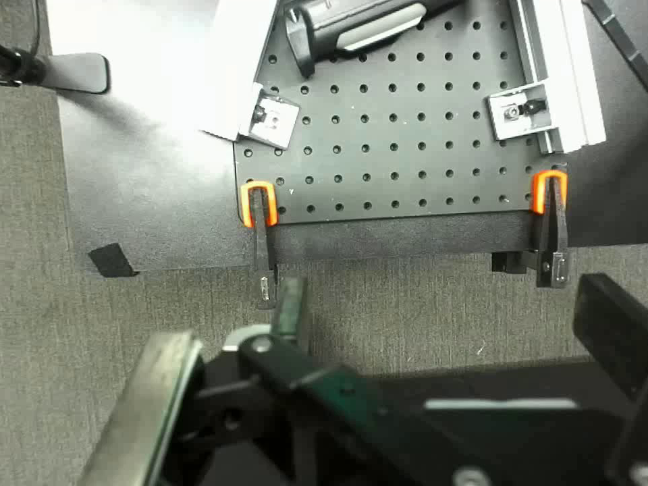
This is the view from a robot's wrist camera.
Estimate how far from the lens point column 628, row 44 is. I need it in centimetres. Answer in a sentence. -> Looking through the camera, point column 628, row 44 is about 57.7 cm away.
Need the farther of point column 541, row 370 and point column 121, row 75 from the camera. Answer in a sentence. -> Of point column 541, row 370 and point column 121, row 75, the one with the larger depth is point column 541, row 370.
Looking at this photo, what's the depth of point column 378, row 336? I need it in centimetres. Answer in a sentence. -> Point column 378, row 336 lies at roughly 132.5 cm from the camera.
